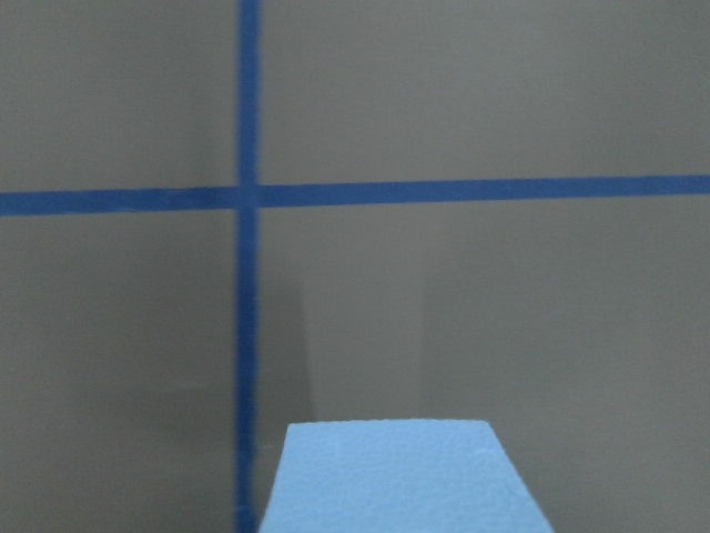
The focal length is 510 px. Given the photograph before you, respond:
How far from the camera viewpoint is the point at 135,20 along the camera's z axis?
0.219 meters

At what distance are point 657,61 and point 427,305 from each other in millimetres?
173

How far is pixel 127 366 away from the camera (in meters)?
0.221

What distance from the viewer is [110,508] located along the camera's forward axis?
0.724 feet

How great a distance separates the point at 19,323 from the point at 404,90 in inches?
7.70

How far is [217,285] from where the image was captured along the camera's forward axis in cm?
22.6

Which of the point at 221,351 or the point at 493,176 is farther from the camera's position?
the point at 493,176

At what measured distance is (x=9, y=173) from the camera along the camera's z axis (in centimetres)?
21.2

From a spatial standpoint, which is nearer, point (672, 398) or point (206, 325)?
point (206, 325)

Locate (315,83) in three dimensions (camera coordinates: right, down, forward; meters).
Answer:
(-0.018, -0.083, 0.232)

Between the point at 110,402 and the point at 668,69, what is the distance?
31.2 centimetres

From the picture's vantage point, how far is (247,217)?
22.8 cm

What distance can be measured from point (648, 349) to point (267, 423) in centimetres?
19.3

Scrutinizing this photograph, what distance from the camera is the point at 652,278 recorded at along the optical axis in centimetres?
26.2

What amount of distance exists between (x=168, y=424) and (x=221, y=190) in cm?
10.5

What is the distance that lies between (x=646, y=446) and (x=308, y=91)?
243 millimetres

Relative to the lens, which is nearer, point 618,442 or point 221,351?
point 221,351

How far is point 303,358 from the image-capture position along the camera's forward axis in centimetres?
23.2

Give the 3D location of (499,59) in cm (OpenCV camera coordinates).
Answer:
(6.9, -10.0, 24.7)

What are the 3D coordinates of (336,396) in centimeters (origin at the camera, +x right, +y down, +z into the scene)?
(-0.8, 5.8, 23.5)

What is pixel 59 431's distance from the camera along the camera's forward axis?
217mm
